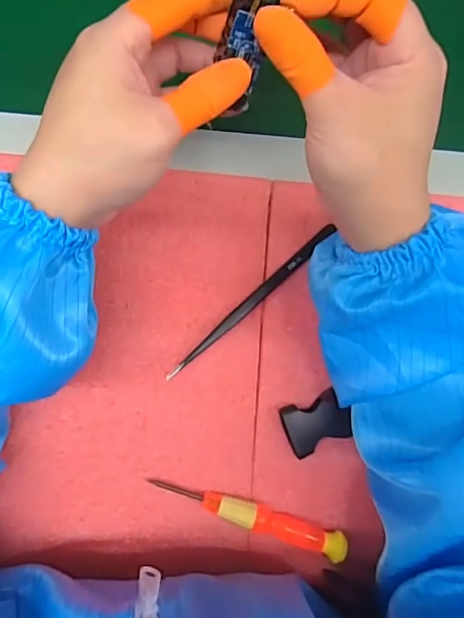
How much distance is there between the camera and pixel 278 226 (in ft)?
1.009

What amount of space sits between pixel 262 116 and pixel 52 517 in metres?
0.253

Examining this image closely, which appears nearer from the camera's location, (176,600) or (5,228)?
(5,228)

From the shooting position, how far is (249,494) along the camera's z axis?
0.304m

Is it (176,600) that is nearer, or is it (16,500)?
(176,600)

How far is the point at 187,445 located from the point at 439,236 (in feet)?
0.595

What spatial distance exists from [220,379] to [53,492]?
0.117 metres

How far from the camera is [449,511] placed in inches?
9.00

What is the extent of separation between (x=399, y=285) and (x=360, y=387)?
0.062 metres

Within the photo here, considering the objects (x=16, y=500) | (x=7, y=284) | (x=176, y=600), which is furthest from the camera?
(x=16, y=500)

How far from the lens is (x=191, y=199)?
297 mm

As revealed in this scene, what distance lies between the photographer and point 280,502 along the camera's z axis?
307mm

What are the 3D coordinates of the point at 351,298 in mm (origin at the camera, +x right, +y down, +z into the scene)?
(56, -5, 238)

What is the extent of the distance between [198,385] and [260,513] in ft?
0.262

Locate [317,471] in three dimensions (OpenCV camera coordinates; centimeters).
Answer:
(5.1, 9.7, 31.1)

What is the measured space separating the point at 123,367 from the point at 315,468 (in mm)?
131

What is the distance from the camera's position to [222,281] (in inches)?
11.90

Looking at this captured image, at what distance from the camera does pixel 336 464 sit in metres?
0.311

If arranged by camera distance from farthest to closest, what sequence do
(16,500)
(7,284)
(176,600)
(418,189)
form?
(16,500) > (176,600) > (418,189) > (7,284)

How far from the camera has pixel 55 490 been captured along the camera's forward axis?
0.948ft

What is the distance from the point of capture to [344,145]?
0.681 feet

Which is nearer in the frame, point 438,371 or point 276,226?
point 438,371

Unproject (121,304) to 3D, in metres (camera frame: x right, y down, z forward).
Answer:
(-0.067, -0.003, 0.294)
